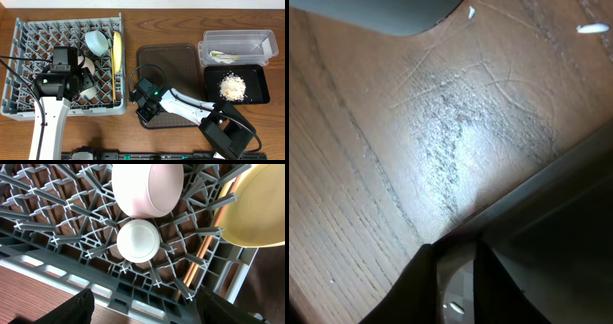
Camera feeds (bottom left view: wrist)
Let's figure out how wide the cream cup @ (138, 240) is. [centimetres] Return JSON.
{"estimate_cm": 5.8}
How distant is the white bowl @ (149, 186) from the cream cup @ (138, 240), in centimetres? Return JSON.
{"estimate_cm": 7.0}
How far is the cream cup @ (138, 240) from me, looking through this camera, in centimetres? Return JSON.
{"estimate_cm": 19.2}
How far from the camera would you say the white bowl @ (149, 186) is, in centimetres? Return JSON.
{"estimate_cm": 18.0}
